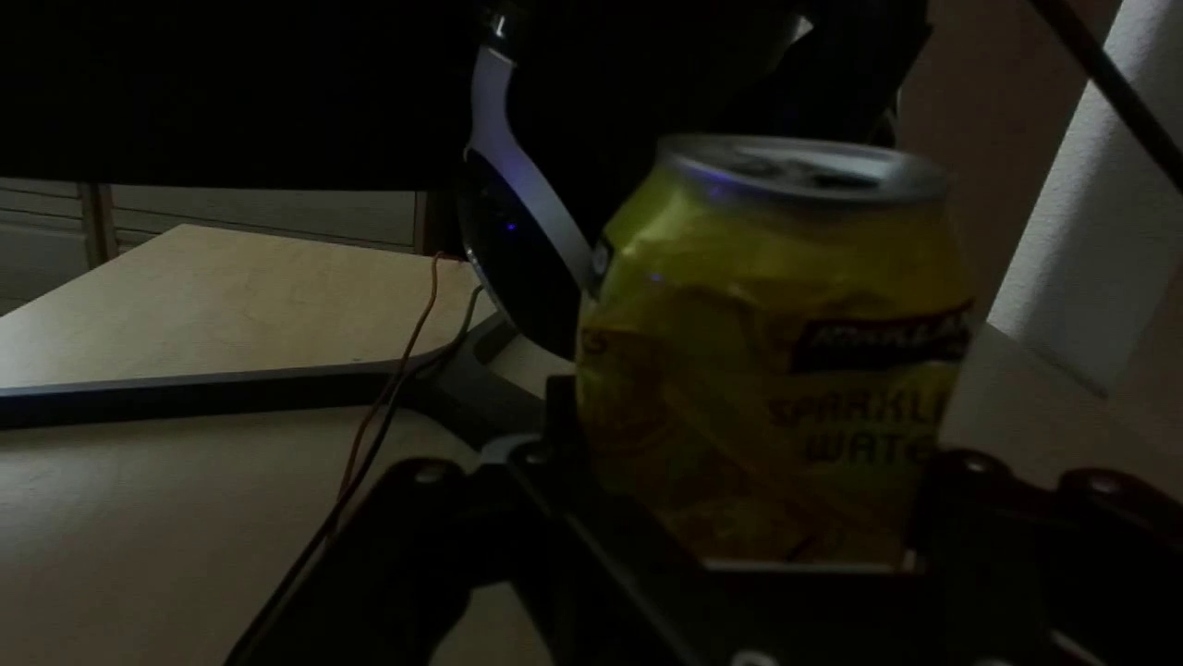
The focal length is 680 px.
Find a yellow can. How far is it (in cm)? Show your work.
Location: (768, 314)
Edges: (579, 338), (960, 367)
Apparent span = √((960 - 579)² + (367 - 338)²) = 382 px
Actual span ≈ 7.0 cm
Depth = focal length × actual span / apparent span = 680 × 7.0 / 382 = 12.5 cm
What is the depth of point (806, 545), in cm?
13.8
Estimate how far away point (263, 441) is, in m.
0.37
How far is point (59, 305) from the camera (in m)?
0.48
